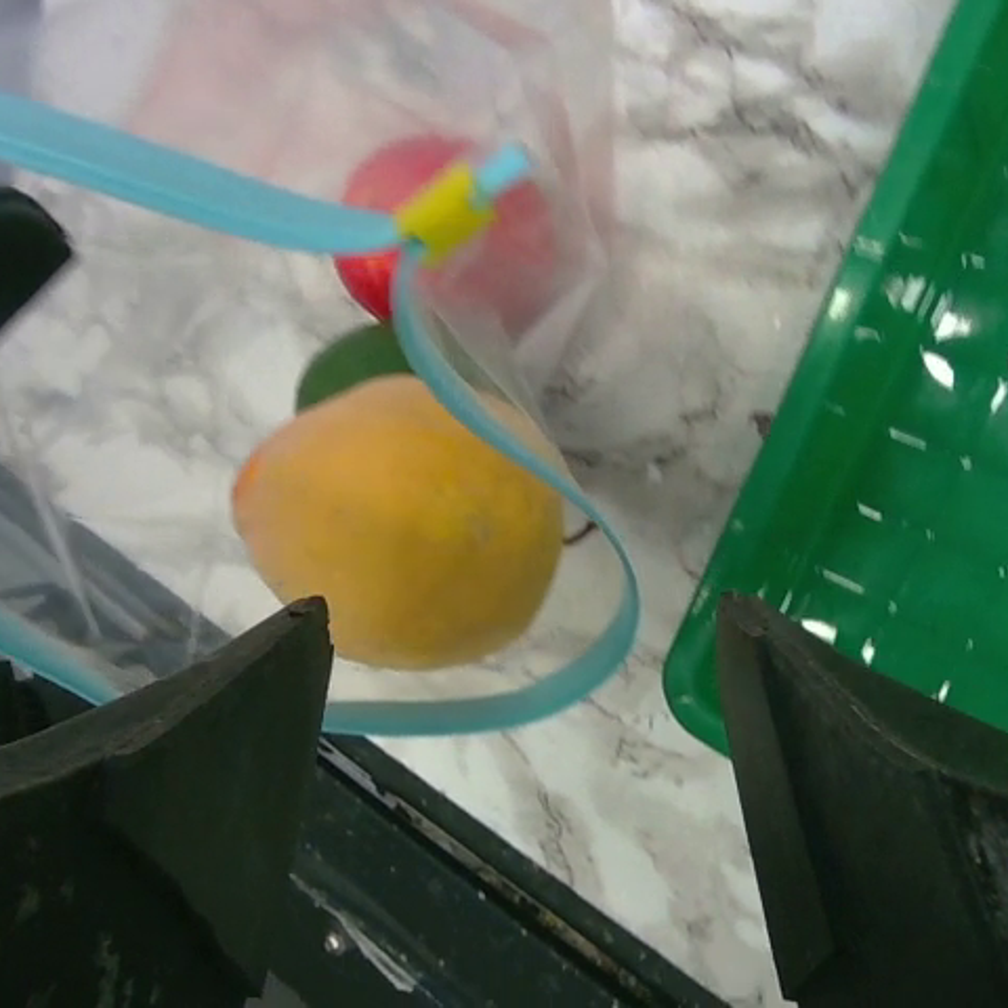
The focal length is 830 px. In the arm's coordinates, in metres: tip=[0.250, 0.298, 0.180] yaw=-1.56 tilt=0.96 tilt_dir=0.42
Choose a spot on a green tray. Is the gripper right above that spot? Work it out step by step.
Green tray: pixel (983, 494)
Spot straight below the gripper: (721, 570)
Offset right in the image ≈ 0.065 m
Offset up in the image ≈ 0.020 m
Image right, in the arm's axes = (cos(yaw), sin(yaw)) = (cos(-1.56), sin(-1.56)) = (0.011, -1.000)
Image up, in the arm's axes = (-sin(yaw), cos(yaw)) = (1.000, 0.011)
Move = offset right × image right + offset up × image up = 0.065 × (0.011, -1.000) + 0.020 × (1.000, 0.011) = (0.021, -0.065) m
New position = tip + move = (0.250, 0.298) + (0.021, -0.065) = (0.271, 0.233) m
Distance to move = √(0.021² + (-0.065)²) = 0.068 m
Lined up (within 0.02 m)? 0.068 ≥ 0.02, so no
